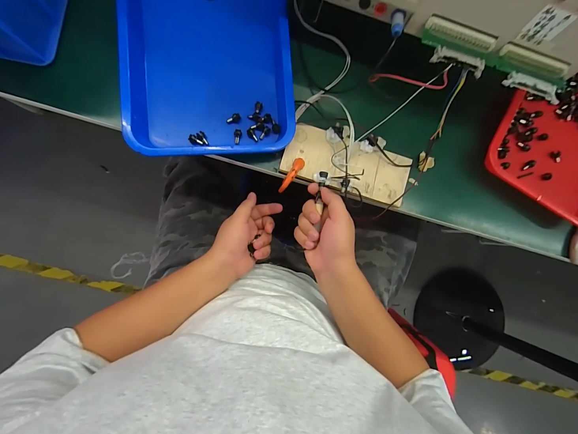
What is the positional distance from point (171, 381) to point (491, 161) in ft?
1.730

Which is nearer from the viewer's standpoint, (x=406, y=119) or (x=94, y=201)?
(x=406, y=119)

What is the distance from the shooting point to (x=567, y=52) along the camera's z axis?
328 mm

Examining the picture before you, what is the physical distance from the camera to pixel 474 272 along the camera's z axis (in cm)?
137.9

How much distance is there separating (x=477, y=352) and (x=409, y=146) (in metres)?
1.430

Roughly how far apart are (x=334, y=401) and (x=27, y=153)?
4.737 feet

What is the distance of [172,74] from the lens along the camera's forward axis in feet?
1.377

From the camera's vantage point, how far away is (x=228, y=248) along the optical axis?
15.68 inches

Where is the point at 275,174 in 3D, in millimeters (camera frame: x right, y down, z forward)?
(-22, -68, 422)

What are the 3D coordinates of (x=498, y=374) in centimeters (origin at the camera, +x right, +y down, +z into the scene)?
(104.2, 78.3, 130.8)

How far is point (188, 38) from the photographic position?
16.64 inches

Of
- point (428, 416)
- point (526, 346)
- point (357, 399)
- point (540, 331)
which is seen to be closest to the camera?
point (357, 399)

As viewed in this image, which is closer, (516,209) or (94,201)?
(516,209)

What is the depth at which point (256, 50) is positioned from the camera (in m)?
0.458

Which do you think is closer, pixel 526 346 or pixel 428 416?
pixel 428 416

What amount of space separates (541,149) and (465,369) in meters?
1.334

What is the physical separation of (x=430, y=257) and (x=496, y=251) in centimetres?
38.7

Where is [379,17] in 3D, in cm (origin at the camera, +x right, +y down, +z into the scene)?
(12.0, -26.6, 35.0)

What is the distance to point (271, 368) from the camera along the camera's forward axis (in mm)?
261

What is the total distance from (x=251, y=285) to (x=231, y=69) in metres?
0.371

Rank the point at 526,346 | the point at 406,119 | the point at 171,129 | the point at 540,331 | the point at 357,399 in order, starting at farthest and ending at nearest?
the point at 540,331 > the point at 526,346 > the point at 406,119 > the point at 171,129 > the point at 357,399

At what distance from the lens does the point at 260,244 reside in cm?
43.7

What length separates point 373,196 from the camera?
0.414m
